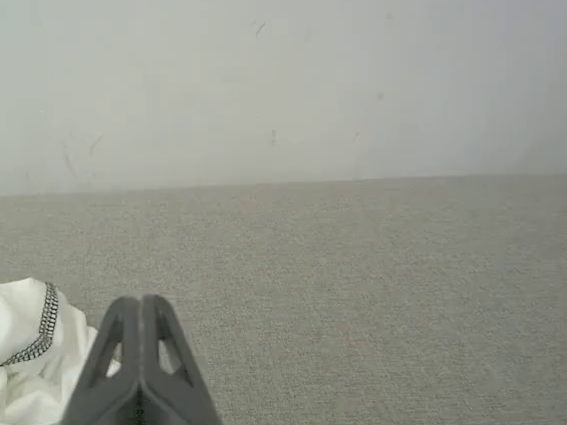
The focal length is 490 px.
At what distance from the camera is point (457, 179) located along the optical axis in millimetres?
537

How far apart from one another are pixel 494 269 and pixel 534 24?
39.2 centimetres

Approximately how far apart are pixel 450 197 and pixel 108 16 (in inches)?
15.46

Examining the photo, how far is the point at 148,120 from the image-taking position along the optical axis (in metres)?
0.600

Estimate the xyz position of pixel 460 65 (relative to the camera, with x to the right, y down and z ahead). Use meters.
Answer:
(0.201, -0.172, 0.659)

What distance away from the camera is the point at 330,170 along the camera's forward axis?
69.9 centimetres

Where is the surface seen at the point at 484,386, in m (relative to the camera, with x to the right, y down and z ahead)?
(0.104, 0.093, 0.289)

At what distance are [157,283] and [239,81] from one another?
337 millimetres

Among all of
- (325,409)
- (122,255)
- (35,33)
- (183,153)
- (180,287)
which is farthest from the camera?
(183,153)

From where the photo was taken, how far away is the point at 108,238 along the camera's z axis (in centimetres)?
38.7

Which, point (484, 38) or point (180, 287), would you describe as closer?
point (180, 287)

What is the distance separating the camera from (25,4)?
1.626 feet

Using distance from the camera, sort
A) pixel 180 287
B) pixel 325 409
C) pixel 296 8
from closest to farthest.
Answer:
pixel 325 409 < pixel 180 287 < pixel 296 8

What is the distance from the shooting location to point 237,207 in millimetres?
448

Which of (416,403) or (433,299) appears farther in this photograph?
(433,299)

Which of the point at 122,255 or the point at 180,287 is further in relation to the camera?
the point at 122,255

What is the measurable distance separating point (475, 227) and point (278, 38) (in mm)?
297

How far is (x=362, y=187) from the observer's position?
505 mm

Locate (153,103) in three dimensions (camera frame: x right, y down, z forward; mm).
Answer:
(-158, -133, 591)

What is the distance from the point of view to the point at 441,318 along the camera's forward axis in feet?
1.093

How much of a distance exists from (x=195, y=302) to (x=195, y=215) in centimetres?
12.7

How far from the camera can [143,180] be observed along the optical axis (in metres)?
0.643

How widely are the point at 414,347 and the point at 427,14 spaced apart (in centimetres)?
43.6
